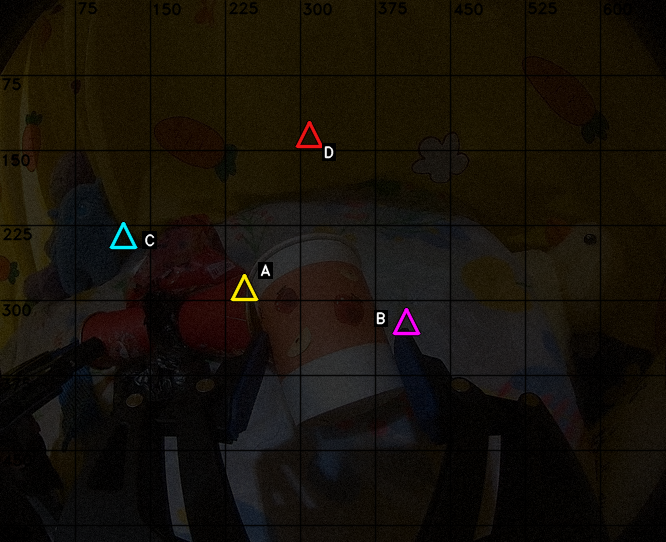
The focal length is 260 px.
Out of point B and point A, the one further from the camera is point B.
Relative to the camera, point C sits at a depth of 356 mm.
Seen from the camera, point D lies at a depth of 248 mm.
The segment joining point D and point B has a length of 212 mm.
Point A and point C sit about 381 mm from each other.
